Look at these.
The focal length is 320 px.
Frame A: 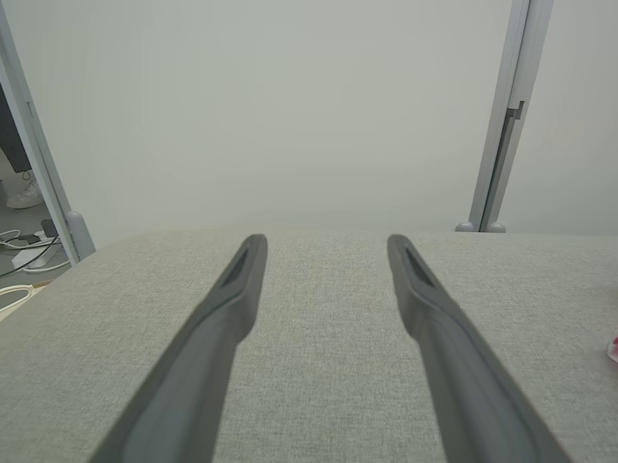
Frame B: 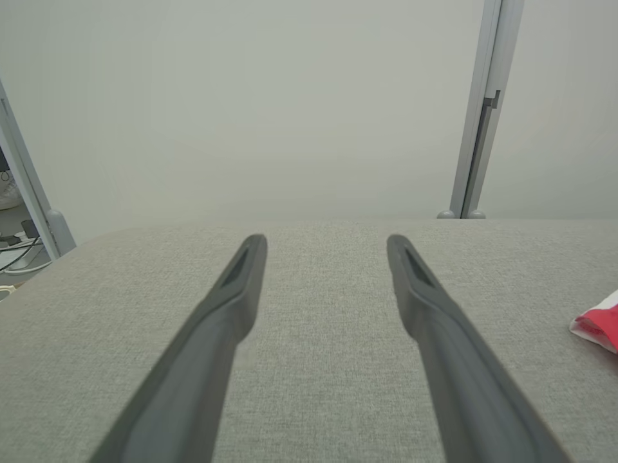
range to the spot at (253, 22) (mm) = 555
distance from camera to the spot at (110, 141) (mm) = 695
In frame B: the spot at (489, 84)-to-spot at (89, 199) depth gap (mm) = 210
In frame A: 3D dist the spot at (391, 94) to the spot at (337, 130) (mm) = 124
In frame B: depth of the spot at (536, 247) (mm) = 326
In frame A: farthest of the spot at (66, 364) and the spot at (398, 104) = spot at (398, 104)
